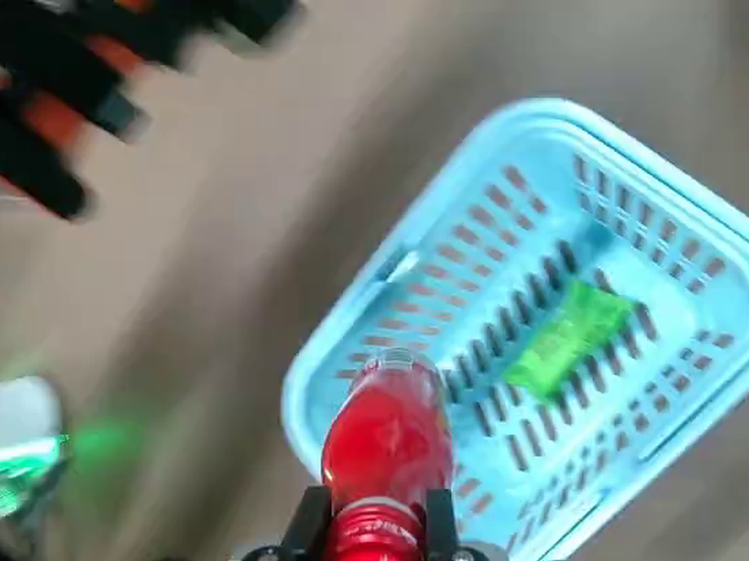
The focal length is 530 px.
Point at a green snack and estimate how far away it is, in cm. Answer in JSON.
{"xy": [590, 315], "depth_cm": 46.5}
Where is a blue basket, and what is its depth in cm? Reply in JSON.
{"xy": [548, 197], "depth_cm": 46.3}
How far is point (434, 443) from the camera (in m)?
0.18
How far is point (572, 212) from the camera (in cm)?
49.1
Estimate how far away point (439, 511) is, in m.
0.13
